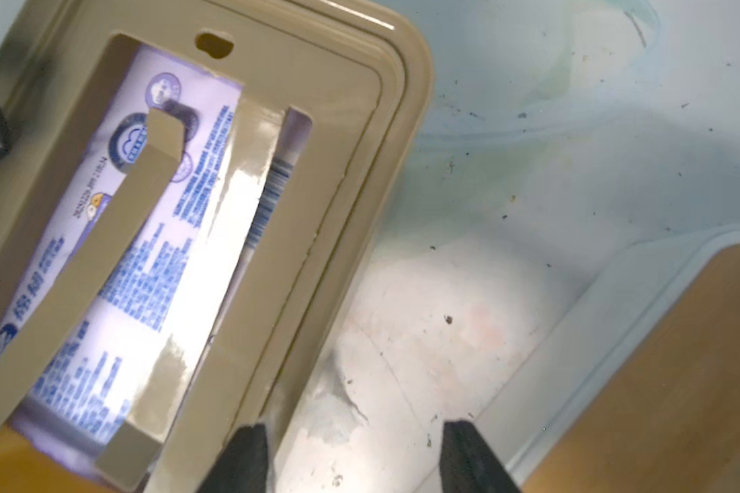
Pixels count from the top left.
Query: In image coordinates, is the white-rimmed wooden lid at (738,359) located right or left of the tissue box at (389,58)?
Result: right
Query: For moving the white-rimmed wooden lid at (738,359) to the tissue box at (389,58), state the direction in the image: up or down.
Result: up
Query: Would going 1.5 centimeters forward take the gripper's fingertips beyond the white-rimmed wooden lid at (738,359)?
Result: nope
